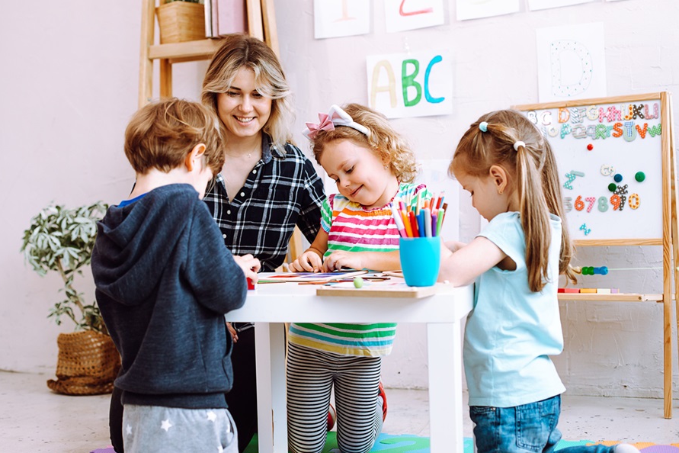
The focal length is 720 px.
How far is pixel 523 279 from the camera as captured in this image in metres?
1.27

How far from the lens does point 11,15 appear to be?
3.19 metres

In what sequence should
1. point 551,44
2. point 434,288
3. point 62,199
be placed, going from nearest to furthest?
1. point 434,288
2. point 551,44
3. point 62,199

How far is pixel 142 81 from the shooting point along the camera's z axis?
8.61 ft

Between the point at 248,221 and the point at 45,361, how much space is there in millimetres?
1707

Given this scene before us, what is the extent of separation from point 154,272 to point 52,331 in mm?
2286

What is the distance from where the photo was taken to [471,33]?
254 centimetres

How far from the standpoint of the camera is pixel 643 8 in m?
2.35

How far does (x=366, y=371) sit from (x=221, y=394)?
0.67m

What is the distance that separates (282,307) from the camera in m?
1.12

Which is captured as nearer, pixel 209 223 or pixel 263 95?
pixel 209 223

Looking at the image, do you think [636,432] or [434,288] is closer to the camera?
[434,288]

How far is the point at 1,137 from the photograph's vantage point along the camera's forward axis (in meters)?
3.22

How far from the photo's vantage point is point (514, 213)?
1.29 m

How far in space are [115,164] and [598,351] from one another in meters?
2.04

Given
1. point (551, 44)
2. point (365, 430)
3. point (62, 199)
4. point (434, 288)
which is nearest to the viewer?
point (434, 288)

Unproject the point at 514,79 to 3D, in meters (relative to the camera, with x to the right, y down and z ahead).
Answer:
(0.61, -0.51, 2.49)

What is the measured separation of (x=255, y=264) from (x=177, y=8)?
5.30 feet

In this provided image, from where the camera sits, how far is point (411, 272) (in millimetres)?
1111

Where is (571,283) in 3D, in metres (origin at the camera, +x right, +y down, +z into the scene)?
(0.80, 0.20, 2.47)

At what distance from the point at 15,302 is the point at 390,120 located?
73.0 inches

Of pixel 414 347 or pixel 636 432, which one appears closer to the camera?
pixel 636 432

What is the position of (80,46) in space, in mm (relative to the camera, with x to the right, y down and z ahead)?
(-1106, -770, 3061)
